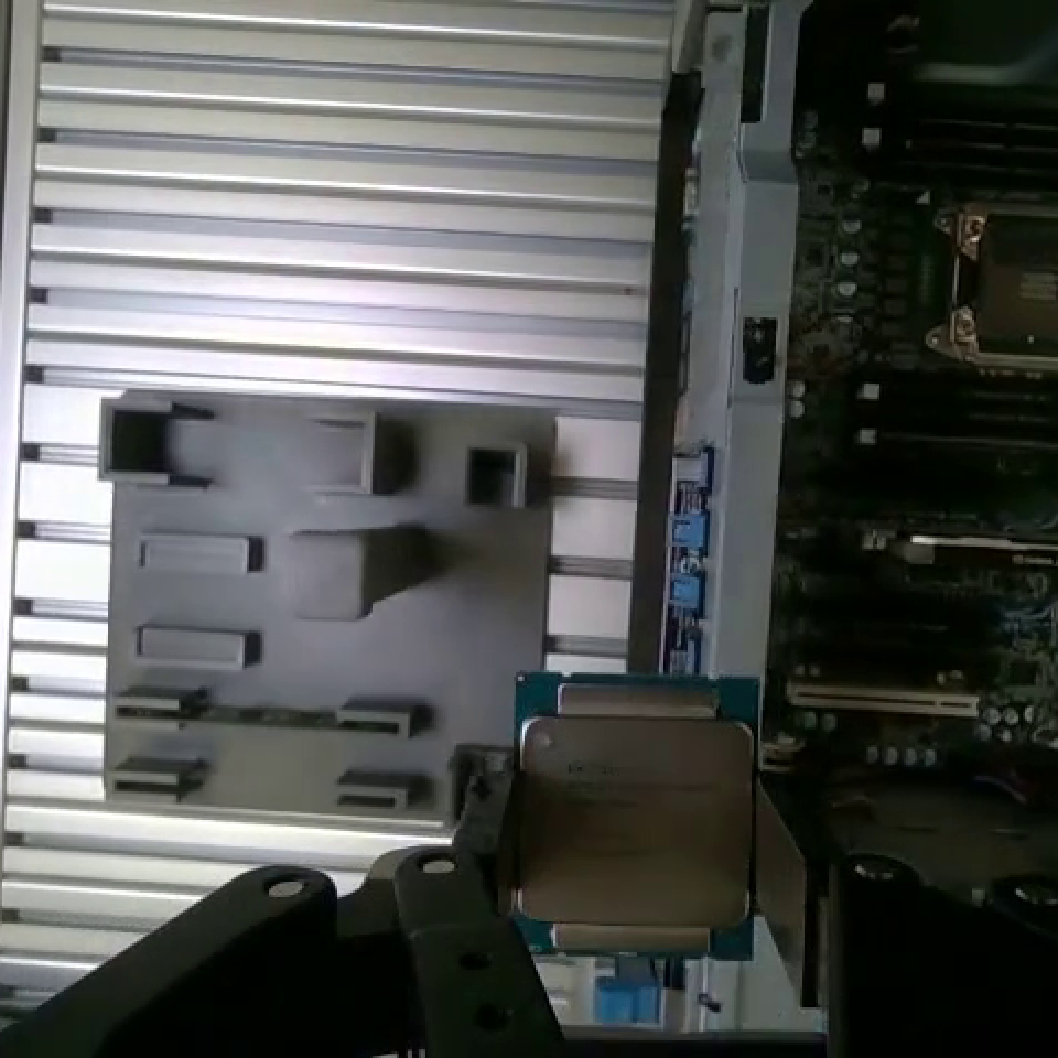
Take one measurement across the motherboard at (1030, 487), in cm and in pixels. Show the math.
Actual size ≈ 32.2 cm
Opposite edges: (1016, 781), (1051, 90)
Size in pixels = sqrt((1051 - 1016)^2 + (781 - 90)^2) = 692 px
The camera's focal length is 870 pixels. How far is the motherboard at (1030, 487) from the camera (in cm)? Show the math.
Depth = focal length * actual size / size in pixels = 870 * 32.2 / 692 = 40.5 cm
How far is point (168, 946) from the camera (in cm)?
8.8
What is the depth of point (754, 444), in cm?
26.1
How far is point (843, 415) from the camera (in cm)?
40.6
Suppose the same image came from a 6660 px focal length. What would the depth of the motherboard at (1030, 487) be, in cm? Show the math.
Depth = focal length * actual size / size in pixels = 6660 * 32.2 / 692 = 309.9 cm
